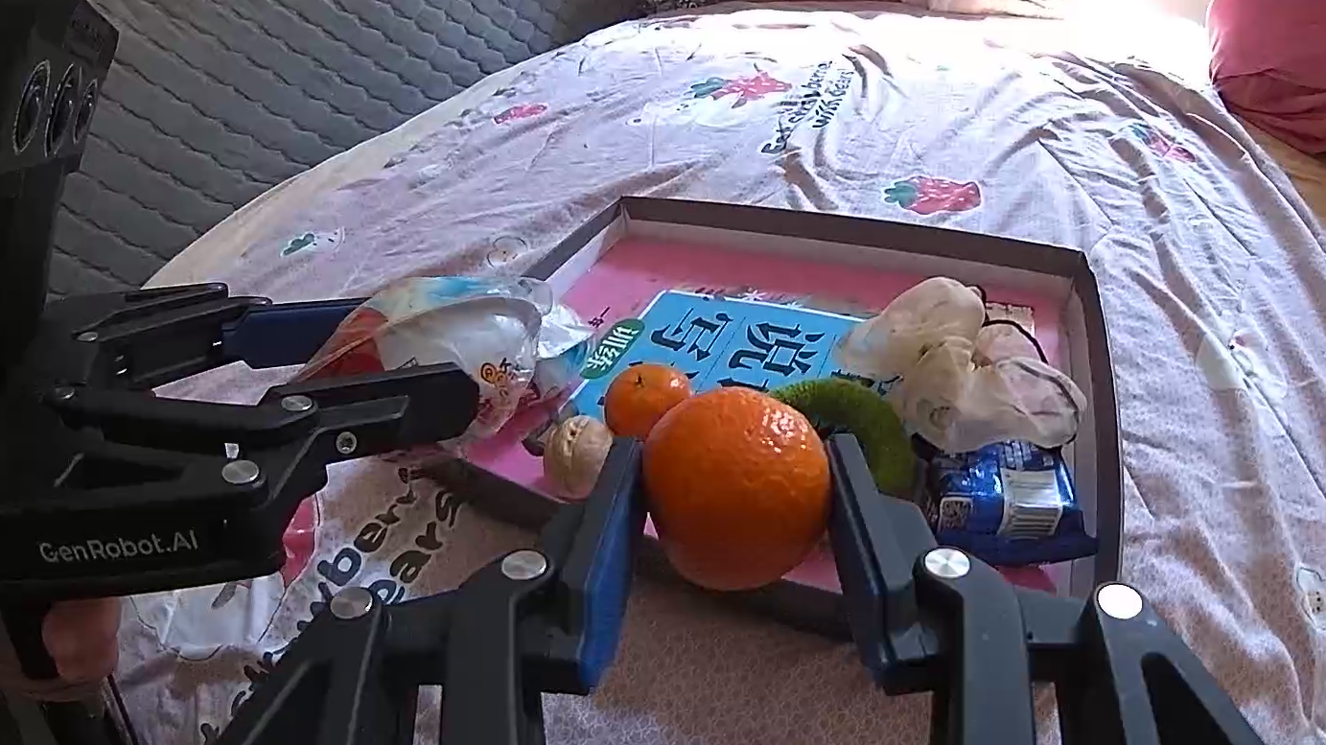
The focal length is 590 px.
Judging sizes from this photo as if everything were the same distance away, would you overestimate or underestimate the size of the tangerine located at (734, 467) relative to the blue packet located at (1001, 501)?

overestimate

Which horizontal direction in the image must a gripper holding the blue packet located at (1001, 501) go to deliver it to the tangerine located at (734, 467), left or right?

left

Filling the blank in 'the tangerine located at (734, 467) is to the ___ of the blue packet located at (1001, 501)', which word makes it true, right or left?

left

